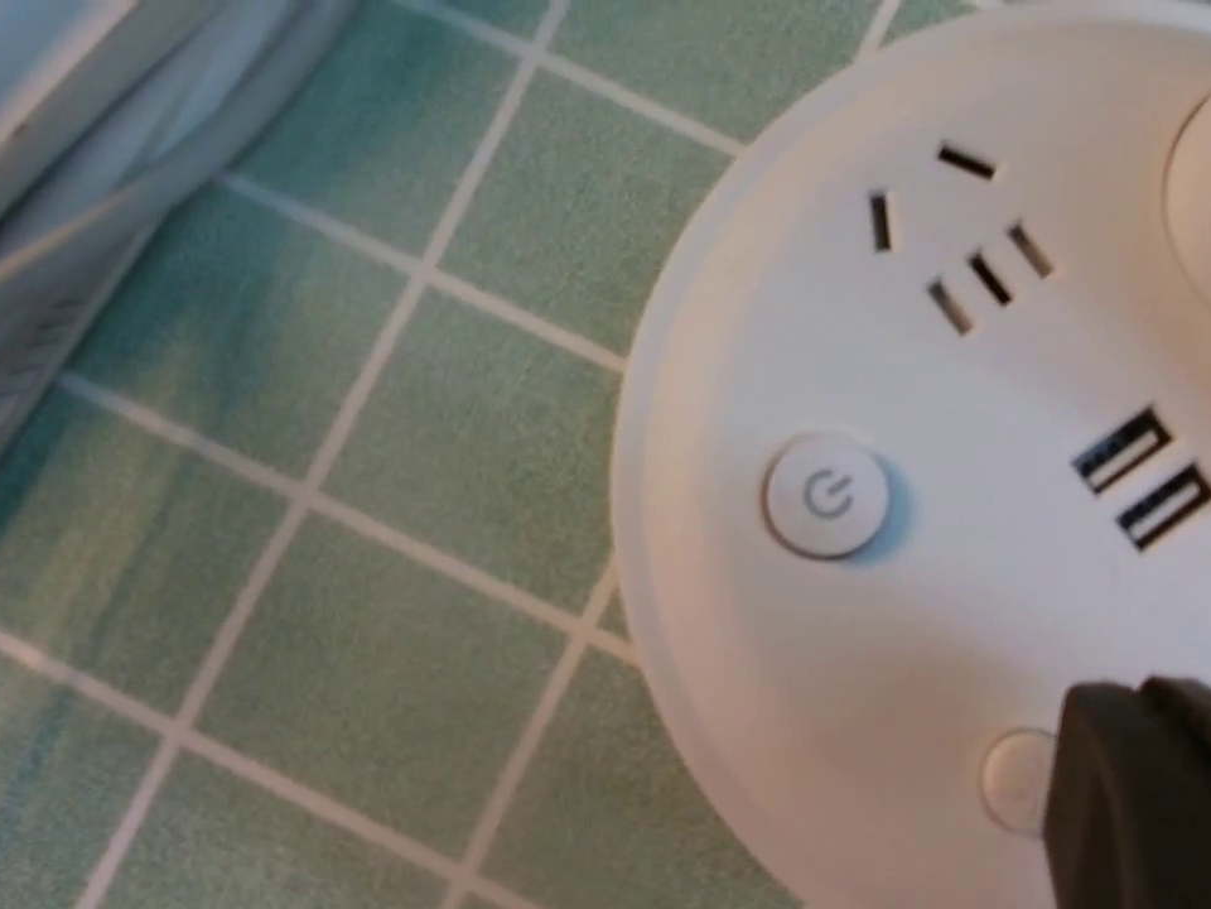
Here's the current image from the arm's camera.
By my estimate, the power button at 826,496 is 14.1 centimetres from the camera.
From the image, the width of the power button at 826,496 is estimated at 1.6 centimetres.
The plain button at 1013,777 and the power button at 826,496 are 4.0 centimetres apart.
